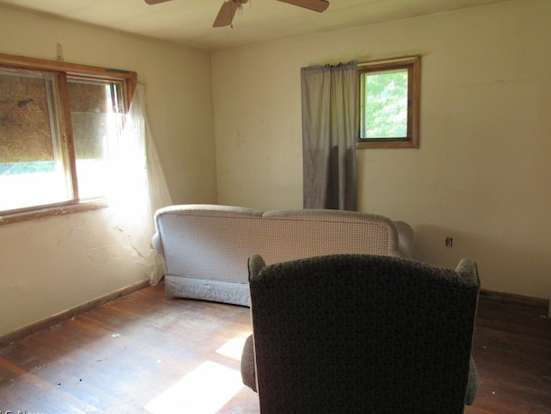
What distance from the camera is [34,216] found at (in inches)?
112

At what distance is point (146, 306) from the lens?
3262 mm

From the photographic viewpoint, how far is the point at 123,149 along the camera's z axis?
344cm

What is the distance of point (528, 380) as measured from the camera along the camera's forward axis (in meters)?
2.17

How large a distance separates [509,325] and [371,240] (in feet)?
4.07

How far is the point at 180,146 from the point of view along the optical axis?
13.5ft

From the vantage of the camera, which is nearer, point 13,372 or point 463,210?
point 13,372

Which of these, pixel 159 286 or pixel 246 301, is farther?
pixel 159 286

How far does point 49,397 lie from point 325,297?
1909mm

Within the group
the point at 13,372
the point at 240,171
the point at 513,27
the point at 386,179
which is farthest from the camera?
the point at 240,171

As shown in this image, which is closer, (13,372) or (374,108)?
(13,372)

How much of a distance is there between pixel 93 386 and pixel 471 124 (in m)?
3.26

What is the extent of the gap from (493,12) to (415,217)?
1.72m

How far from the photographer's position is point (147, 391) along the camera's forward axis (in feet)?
7.05

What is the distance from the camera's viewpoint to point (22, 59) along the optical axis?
2.70 m

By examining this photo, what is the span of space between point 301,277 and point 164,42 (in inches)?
139

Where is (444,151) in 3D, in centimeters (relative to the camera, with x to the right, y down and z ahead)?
(143, -47, 333)

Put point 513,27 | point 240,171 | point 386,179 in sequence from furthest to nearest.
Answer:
point 240,171, point 386,179, point 513,27

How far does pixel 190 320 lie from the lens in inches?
116

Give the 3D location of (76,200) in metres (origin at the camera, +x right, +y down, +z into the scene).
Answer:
(-1.61, -0.05, 3.17)

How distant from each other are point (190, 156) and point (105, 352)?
7.46 feet

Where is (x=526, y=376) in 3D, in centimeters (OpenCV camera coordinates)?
(140, 95, 220)

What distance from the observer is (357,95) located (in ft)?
11.7
